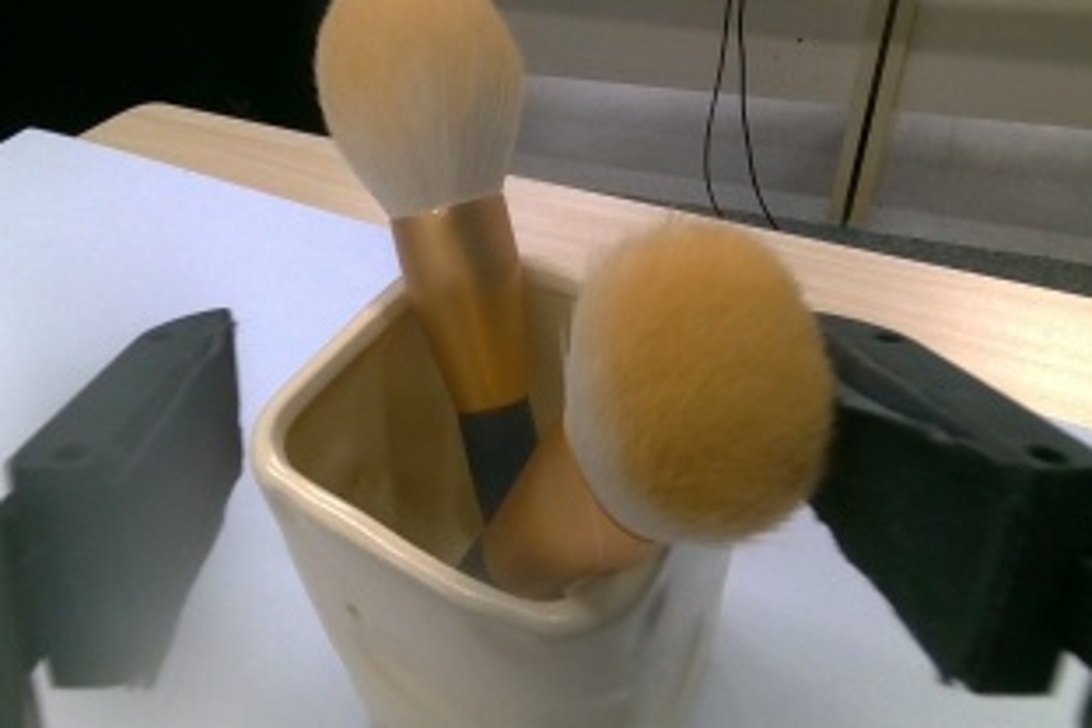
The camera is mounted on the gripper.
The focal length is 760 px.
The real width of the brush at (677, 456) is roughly three centimetres.
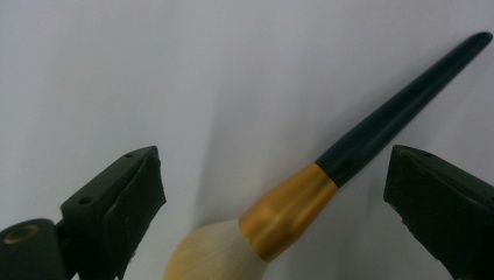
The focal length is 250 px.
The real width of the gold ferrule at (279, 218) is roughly two centimetres.
